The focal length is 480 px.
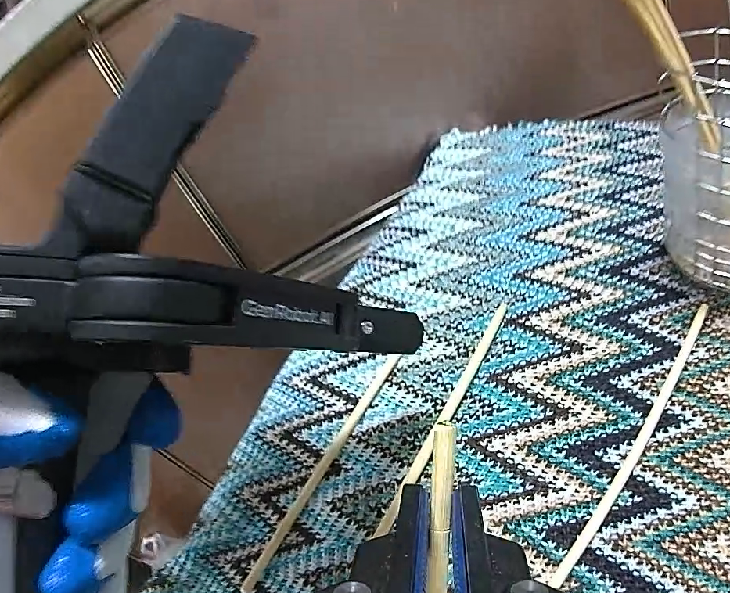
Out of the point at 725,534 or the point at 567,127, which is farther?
the point at 567,127

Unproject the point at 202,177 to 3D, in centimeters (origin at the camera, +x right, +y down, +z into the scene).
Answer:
(-15.4, -11.4, 42.9)

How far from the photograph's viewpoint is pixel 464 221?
35.8 cm

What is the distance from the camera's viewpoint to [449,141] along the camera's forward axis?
1.485 ft

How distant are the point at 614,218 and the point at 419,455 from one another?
205 mm

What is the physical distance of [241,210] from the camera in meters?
0.460

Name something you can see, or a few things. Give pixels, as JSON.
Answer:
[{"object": "bamboo chopstick", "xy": [441, 461]}]

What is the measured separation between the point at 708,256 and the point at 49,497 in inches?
11.93

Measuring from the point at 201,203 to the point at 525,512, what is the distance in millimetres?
389

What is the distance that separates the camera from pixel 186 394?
0.563m

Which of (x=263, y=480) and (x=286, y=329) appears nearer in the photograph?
(x=286, y=329)

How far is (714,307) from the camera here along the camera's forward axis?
21.4 cm

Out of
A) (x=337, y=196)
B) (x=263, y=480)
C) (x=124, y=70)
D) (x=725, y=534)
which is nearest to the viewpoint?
(x=725, y=534)

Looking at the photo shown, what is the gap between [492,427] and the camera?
22.7 cm

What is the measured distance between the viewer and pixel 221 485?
0.277 metres

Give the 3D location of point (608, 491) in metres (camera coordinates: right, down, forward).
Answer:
(0.102, 0.081, 0.173)

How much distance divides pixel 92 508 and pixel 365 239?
16.52 inches

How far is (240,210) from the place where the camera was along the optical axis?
459 millimetres
